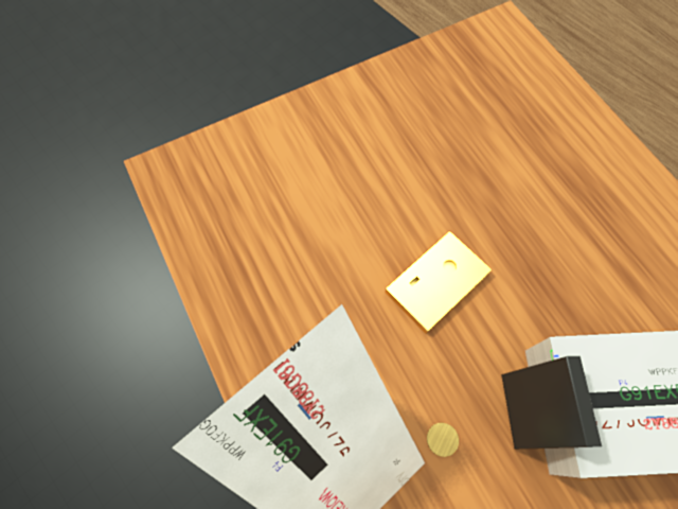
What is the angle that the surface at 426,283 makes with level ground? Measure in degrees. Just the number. 0
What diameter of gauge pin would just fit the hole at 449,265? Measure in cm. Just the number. 1
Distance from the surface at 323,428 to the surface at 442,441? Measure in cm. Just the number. 13
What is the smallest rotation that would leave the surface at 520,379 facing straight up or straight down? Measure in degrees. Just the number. 75
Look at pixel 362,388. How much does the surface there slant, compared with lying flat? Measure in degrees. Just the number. 62
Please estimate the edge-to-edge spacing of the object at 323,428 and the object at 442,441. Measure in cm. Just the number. 1
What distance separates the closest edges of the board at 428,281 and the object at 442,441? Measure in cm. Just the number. 6
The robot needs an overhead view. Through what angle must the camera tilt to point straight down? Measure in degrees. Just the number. 22
